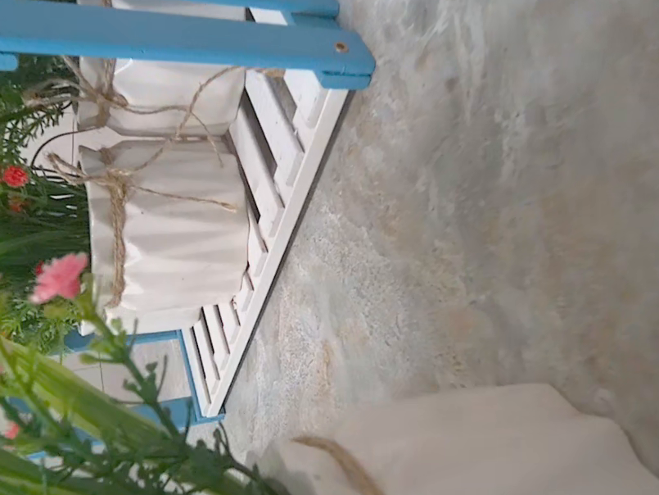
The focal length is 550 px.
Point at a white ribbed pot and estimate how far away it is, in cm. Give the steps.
Position in the image: (184, 218)
Endpoints: (91, 234), (247, 218)
Apparent span = √((247 - 91)² + (234 - 218)²) = 157 px
Actual span ≈ 7.9 cm
Distance from the camera = focal length × actual span / apparent span = 550 × 7.9 / 157 = 27.7 cm
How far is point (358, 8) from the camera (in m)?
0.23
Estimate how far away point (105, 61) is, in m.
0.26
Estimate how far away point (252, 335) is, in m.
0.36
